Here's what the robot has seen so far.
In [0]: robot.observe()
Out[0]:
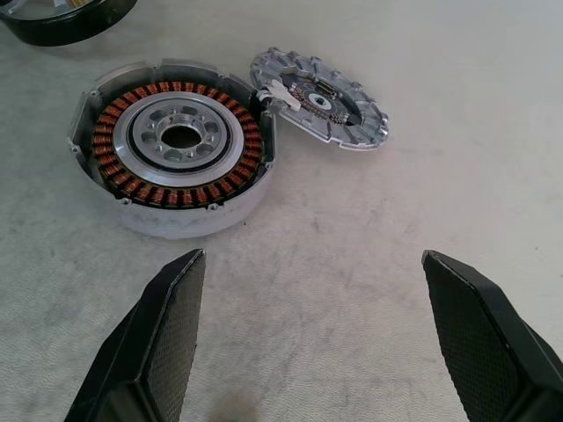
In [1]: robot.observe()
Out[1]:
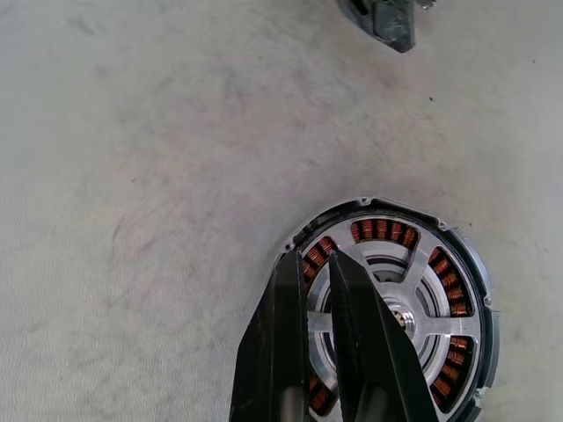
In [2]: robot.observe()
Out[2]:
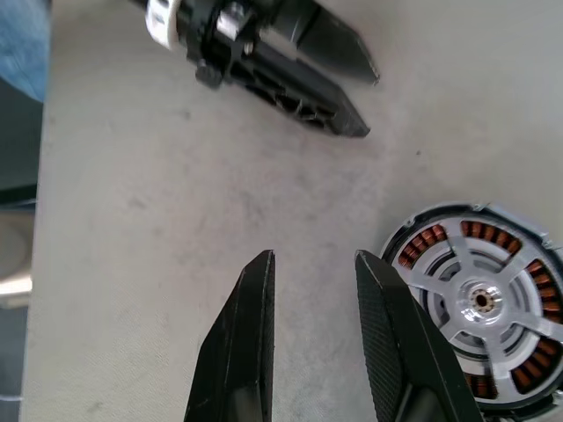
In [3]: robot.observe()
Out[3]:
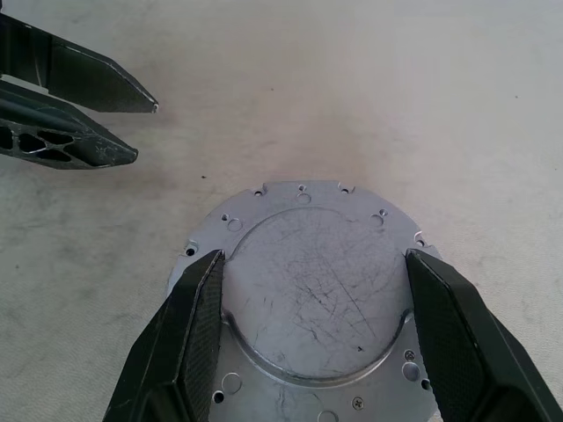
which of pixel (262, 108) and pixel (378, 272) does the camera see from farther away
pixel (262, 108)

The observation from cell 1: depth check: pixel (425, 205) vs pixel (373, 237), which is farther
pixel (425, 205)

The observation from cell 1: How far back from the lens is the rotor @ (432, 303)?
about 126 millimeters

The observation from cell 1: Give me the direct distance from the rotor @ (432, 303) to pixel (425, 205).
about 58 millimeters

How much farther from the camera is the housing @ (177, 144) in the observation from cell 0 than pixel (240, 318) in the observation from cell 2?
94 millimeters

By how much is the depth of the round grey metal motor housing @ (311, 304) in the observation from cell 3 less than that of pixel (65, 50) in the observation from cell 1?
52 millimeters

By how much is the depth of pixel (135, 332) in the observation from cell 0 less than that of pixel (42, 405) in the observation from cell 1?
53 millimeters

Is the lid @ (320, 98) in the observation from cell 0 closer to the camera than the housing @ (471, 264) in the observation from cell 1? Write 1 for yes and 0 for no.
0

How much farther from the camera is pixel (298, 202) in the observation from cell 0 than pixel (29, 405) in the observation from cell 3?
73 millimeters

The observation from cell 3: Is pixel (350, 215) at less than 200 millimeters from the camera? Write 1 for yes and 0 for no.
1

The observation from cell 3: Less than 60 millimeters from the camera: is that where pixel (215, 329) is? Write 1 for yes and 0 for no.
0

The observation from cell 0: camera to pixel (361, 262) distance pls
about 170 millimeters

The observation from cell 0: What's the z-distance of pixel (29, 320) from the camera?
about 133 millimeters

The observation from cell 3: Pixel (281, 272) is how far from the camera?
about 101 millimeters

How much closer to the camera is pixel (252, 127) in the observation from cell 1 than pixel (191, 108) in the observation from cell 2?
64 millimeters

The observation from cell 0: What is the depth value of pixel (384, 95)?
about 241 millimeters

